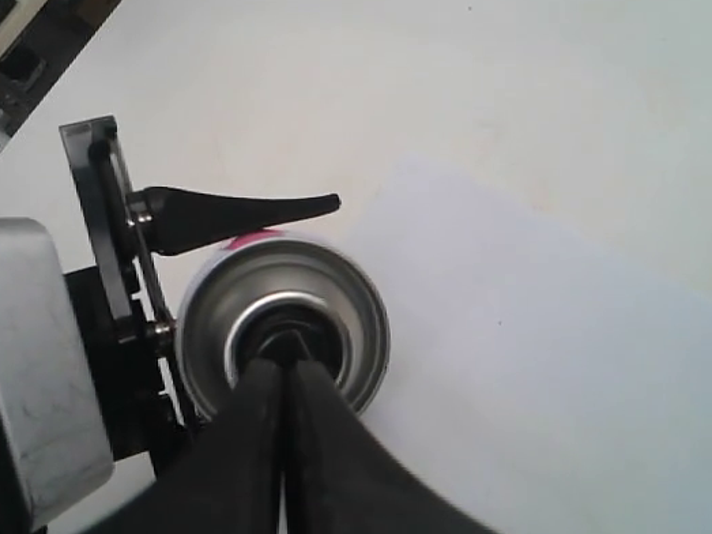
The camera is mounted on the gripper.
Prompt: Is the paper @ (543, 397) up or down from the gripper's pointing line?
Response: Down

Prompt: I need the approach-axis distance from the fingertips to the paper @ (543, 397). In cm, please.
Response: 13.9 centimetres

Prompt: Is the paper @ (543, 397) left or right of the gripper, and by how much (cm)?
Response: Right 11.1 centimetres

